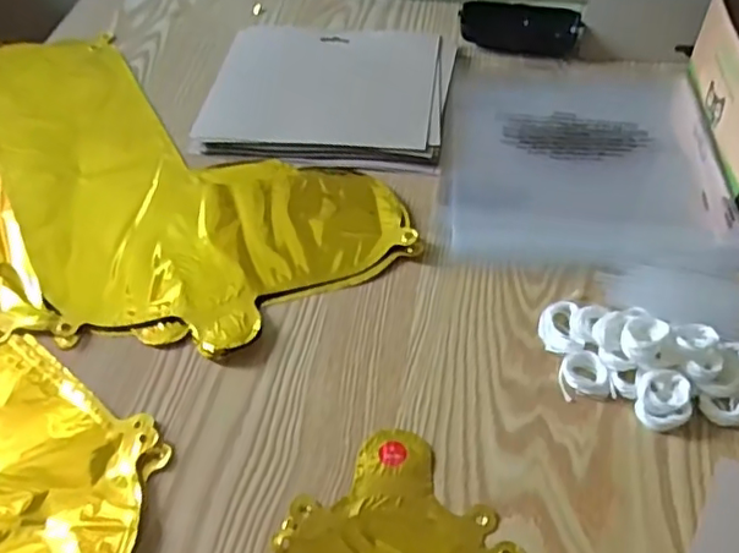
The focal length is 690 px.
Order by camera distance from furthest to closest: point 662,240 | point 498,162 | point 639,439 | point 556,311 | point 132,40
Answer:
point 132,40 → point 498,162 → point 662,240 → point 556,311 → point 639,439

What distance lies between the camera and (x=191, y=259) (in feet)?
1.600

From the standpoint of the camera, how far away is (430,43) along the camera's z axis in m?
0.659

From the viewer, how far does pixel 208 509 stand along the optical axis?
0.367 meters

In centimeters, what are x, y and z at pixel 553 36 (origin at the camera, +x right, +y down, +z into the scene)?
(17.9, -23.4, 66.9)

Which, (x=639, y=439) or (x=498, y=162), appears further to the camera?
(x=498, y=162)

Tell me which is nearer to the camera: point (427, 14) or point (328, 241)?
point (328, 241)

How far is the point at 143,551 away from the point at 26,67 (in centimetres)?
50.3

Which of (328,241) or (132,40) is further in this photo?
(132,40)

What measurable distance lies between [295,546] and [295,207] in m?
0.257

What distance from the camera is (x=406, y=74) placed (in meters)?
0.625

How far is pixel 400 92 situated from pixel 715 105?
0.260 m

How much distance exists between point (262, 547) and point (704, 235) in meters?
0.361

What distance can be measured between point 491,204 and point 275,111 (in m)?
0.210

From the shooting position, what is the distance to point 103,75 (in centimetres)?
66.0

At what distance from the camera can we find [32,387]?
410 millimetres

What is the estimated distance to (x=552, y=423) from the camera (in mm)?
393

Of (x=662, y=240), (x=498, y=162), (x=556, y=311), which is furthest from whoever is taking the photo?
(x=498, y=162)

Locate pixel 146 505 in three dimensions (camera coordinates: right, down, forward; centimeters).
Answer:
(-11.9, 12.3, 36.8)

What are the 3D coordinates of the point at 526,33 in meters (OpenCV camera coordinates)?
(0.154, -0.238, 0.675)

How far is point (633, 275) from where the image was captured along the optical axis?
46.5cm

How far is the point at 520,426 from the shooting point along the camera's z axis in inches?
15.44

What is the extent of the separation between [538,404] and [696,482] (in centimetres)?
9.0
